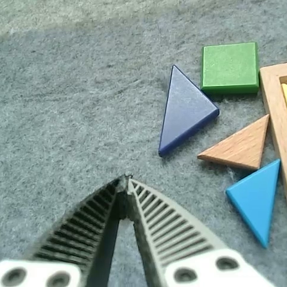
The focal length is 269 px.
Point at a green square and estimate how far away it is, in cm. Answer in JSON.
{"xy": [230, 67], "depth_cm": 17.1}
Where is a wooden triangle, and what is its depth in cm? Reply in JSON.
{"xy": [241, 148], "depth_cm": 15.2}
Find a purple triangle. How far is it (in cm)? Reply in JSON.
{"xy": [185, 111], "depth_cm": 16.9}
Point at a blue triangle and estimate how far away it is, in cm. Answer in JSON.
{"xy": [256, 198], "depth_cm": 14.1}
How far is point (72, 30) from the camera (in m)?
0.23
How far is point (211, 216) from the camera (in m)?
0.15
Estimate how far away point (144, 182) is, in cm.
16.9
